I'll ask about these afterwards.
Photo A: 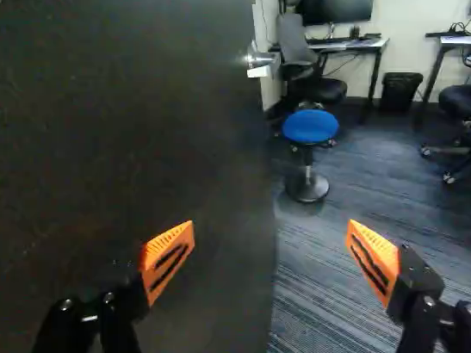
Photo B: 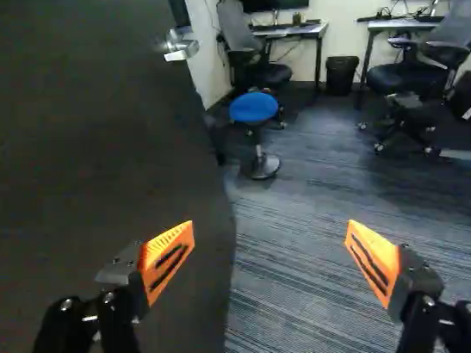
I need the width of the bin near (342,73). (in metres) about 0.315 metres
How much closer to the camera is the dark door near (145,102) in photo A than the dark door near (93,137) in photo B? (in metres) 0.132 metres
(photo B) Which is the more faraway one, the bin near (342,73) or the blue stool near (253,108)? the bin
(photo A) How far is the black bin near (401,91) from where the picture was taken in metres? about 2.153 metres
